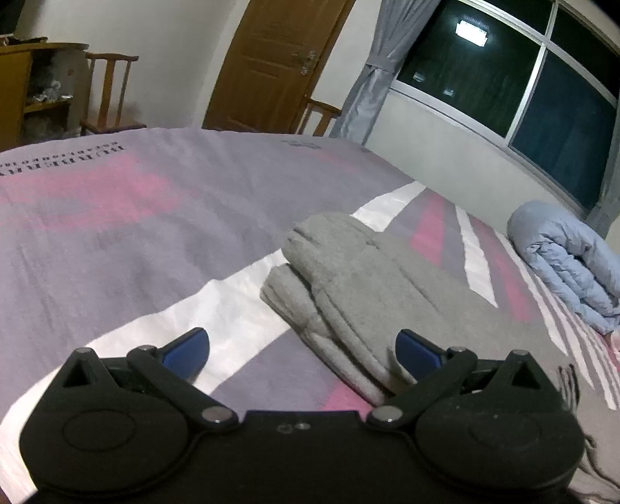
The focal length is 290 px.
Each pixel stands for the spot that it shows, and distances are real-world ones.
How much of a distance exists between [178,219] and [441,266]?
332 mm

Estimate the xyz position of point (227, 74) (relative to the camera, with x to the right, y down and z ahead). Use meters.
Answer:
(-0.571, -1.409, 1.779)

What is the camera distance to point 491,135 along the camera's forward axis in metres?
1.330

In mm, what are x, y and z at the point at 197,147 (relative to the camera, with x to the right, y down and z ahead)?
(-153, -167, 376)

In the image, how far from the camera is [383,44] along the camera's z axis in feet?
4.129

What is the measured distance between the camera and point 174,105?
1760mm

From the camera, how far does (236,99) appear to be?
1819 mm

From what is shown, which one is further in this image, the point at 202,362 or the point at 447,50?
the point at 447,50

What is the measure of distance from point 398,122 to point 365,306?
170.1cm

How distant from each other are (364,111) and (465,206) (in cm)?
81.8

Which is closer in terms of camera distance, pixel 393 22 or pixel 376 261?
pixel 376 261

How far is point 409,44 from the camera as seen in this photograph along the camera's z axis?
1.228 metres

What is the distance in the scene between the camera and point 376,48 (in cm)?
128.8

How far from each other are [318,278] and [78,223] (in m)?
0.176

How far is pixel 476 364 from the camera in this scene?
83mm

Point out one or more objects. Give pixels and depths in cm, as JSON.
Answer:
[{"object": "gray pants", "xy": [349, 287], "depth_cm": 17.0}, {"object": "striped bedsheet", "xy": [116, 248], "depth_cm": 16.1}]

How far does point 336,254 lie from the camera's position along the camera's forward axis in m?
0.184
